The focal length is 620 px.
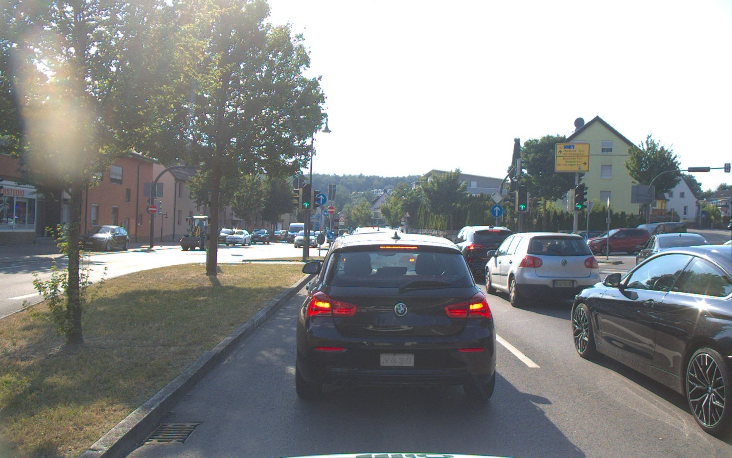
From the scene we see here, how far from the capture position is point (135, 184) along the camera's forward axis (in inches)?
2044

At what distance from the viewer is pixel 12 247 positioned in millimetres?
33472

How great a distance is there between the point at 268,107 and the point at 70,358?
9.81 metres

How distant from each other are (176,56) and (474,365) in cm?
481

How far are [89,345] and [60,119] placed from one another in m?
2.41

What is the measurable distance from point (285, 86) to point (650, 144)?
5134 centimetres

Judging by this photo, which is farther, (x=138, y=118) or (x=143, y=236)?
(x=143, y=236)

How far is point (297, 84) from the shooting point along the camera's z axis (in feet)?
50.9

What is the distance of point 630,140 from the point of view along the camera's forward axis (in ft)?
224

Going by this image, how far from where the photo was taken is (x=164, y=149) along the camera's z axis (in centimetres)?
1566

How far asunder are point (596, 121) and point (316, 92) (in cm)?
5980

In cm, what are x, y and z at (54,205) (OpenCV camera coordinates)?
(-2061, -121, 3995)

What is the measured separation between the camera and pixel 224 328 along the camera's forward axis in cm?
844

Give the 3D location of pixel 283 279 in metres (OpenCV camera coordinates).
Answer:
(-2.44, 1.42, 17.03)

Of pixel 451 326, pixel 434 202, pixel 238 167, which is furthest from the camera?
pixel 434 202

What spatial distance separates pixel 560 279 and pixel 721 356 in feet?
23.6

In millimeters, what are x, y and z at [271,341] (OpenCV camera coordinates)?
(-1366, 1495, 8366)

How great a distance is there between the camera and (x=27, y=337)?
7.58 m

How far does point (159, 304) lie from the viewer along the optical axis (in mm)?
11133

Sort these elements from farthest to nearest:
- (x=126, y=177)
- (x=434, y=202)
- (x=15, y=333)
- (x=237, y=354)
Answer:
1. (x=434, y=202)
2. (x=126, y=177)
3. (x=15, y=333)
4. (x=237, y=354)

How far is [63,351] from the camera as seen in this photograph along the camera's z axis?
6.69m

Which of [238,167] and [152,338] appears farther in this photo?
[238,167]

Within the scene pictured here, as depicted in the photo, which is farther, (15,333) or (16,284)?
(16,284)
